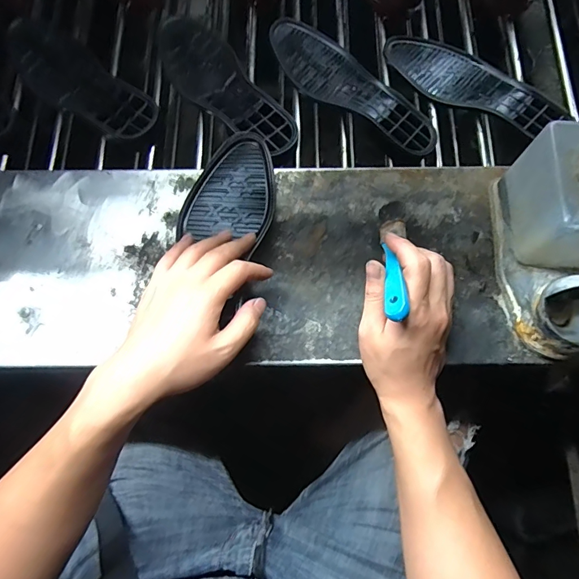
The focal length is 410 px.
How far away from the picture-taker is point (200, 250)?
0.394 metres

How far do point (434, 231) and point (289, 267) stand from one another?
0.170 metres

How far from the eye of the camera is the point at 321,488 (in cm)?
56.1

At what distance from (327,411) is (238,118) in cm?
72.2

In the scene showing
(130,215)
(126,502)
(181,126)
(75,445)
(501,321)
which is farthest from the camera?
(181,126)

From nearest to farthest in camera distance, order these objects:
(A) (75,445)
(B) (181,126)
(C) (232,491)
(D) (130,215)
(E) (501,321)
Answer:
(A) (75,445) → (E) (501,321) → (D) (130,215) → (C) (232,491) → (B) (181,126)

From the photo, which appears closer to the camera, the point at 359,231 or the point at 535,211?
the point at 535,211

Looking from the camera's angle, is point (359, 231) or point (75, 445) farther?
point (359, 231)

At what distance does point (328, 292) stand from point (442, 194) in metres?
0.182

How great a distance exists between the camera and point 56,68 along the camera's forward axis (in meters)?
0.608

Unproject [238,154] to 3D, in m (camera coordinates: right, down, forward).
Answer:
(-0.060, -0.158, 0.484)

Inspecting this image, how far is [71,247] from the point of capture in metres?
0.473

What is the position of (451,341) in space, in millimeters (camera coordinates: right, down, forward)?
(170, 55, 431)

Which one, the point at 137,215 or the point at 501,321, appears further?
the point at 137,215

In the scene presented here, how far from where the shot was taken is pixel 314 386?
1.003 meters

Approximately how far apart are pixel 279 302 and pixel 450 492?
23.7cm

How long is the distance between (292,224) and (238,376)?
0.565m

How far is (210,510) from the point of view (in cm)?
53.5

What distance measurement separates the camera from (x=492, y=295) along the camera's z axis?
1.456 feet

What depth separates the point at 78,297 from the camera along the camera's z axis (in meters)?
0.457

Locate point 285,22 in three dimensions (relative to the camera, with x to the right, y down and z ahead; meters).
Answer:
(-0.006, -0.382, 0.591)

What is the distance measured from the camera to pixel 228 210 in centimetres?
46.3

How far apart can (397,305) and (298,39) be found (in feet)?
1.503
